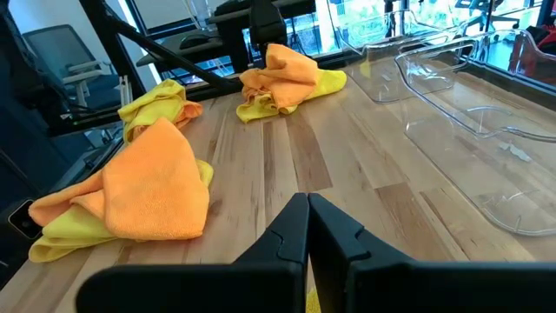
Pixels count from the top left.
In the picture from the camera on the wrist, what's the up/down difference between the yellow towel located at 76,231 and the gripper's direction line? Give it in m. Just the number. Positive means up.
-0.148
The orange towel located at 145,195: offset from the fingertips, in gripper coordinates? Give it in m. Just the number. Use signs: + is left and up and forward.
[0.179, -0.108, 0.209]
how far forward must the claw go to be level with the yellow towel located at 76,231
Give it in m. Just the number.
0.190
